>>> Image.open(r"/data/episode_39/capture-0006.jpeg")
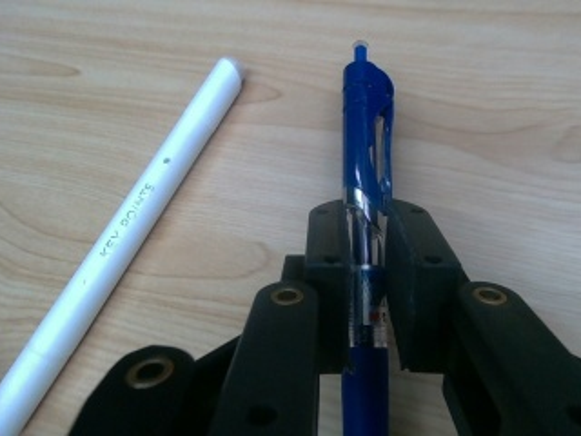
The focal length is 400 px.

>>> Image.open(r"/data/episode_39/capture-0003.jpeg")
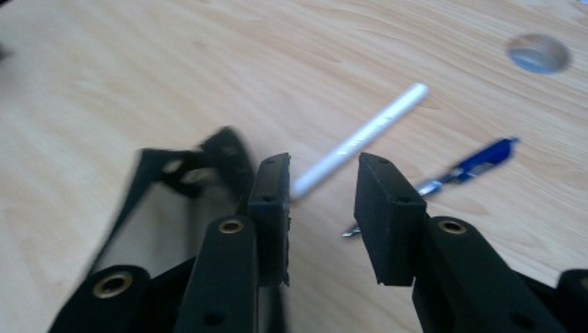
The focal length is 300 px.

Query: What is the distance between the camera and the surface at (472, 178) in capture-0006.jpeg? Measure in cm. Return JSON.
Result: {"value_cm": 12.5}
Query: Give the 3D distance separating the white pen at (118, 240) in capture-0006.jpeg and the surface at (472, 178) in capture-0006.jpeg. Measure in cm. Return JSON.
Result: {"value_cm": 11.9}
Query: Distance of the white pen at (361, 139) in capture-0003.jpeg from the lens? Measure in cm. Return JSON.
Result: {"value_cm": 23.1}
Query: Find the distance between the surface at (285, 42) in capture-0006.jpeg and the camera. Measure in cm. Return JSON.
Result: {"value_cm": 16.5}
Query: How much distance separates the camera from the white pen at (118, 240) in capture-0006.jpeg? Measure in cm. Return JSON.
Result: {"value_cm": 13.7}
